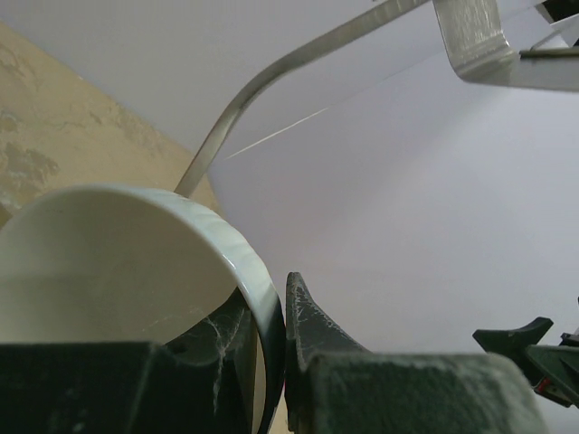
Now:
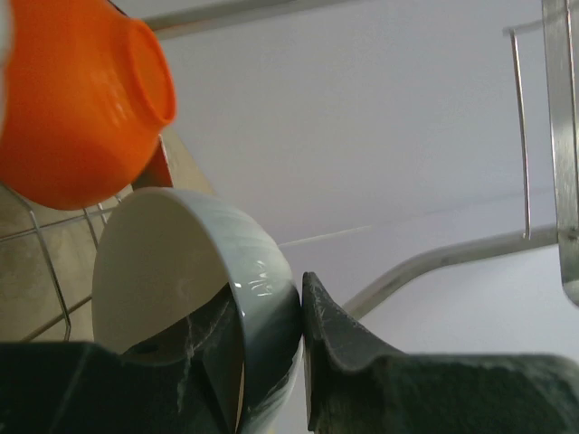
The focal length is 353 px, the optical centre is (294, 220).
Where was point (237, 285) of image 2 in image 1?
moved
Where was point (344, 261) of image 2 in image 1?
[294, 157]
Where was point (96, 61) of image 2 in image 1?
out of view
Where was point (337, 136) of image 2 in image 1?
[218, 0]
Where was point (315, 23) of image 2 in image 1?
out of view
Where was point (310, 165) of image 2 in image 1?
[205, 49]
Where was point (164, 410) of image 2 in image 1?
on the gripper
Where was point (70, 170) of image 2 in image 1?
out of view
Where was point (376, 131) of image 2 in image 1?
out of view
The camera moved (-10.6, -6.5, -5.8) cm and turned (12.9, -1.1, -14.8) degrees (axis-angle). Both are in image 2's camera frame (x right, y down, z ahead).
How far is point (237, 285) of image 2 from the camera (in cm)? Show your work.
In image 1: it moved, so can't triangulate
Estimated depth ≈ 10.2 cm
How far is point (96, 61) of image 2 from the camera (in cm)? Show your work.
In image 1: out of view, so can't triangulate
Estimated depth ≈ 13.0 cm
